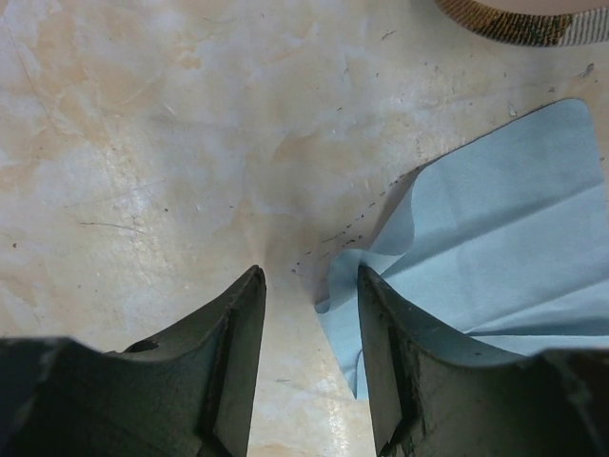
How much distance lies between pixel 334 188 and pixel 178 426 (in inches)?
4.17

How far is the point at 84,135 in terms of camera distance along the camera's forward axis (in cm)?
13.6

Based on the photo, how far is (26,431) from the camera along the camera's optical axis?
0.033 metres

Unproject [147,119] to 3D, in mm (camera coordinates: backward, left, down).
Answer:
(-136, 60, -40)

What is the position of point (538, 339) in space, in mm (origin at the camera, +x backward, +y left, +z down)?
(-181, -112, 54)

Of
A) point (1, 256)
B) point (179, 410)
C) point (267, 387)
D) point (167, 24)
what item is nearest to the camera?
point (179, 410)

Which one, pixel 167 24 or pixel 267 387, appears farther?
pixel 267 387

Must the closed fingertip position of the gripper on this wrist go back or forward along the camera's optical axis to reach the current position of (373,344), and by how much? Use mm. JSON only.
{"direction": "back", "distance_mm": 30}

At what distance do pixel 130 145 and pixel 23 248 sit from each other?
0.063 metres

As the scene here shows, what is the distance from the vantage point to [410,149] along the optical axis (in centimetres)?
14.7

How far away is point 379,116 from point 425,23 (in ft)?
0.118

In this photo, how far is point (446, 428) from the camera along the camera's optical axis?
0.060m

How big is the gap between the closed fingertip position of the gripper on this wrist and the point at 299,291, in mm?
18

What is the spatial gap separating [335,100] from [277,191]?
0.041 m

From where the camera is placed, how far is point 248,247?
156 millimetres

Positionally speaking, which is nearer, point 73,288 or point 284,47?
point 284,47

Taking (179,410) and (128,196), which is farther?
(128,196)

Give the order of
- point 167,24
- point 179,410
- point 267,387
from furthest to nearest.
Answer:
point 267,387 > point 167,24 > point 179,410

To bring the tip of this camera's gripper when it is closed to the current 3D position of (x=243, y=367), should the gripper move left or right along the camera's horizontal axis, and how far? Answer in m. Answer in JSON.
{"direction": "left", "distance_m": 0.021}

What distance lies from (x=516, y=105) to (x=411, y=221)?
61 mm

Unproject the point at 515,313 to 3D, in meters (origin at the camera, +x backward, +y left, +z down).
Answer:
(-0.177, -0.099, 0.040)

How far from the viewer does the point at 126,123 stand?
0.446 feet

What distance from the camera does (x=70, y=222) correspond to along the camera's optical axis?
147 millimetres

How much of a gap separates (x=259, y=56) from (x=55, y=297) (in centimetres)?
13.0

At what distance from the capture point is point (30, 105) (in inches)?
5.18

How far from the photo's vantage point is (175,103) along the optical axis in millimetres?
135

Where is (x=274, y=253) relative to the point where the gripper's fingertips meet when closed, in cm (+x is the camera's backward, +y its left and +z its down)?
(-0.8, 1.6, -0.9)
